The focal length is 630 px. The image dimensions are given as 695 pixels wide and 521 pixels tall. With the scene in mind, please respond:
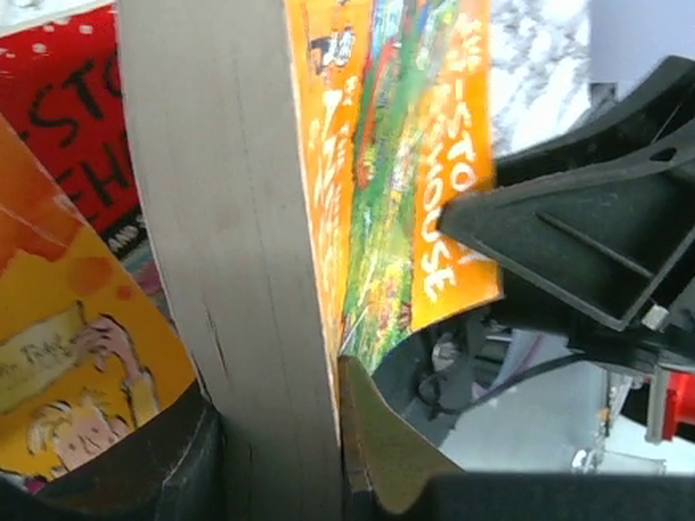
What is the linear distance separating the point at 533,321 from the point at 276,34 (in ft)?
1.289

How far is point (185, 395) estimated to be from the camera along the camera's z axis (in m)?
0.110

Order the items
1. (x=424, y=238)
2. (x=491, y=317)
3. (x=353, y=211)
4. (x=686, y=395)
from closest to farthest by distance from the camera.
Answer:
(x=353, y=211)
(x=424, y=238)
(x=491, y=317)
(x=686, y=395)

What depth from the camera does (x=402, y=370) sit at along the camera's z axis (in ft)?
1.277

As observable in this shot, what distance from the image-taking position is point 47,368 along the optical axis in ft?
0.499

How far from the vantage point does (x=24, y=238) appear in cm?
14.0

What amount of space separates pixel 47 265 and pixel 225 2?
0.307 ft

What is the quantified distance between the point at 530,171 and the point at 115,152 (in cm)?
17.8

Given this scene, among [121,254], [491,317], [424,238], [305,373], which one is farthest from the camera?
[491,317]

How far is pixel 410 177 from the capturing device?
0.200 meters

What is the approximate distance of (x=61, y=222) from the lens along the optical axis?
0.474ft

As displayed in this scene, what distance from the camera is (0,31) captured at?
167 mm

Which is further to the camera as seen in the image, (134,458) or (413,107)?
(413,107)

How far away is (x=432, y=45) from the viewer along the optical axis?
0.188 meters

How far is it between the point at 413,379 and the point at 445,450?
3.80 inches

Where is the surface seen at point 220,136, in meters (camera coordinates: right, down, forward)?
(-0.018, -0.017, 0.087)

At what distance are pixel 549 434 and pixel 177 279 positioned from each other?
0.686m

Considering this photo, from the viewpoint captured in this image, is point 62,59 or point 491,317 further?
point 491,317

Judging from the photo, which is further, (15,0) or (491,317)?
(491,317)

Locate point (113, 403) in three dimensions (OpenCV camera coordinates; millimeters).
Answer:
(-65, 40, 168)

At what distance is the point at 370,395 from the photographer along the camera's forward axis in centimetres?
11.2

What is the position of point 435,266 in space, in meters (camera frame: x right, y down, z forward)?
(0.033, 0.003, 0.235)

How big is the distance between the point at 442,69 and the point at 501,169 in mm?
88
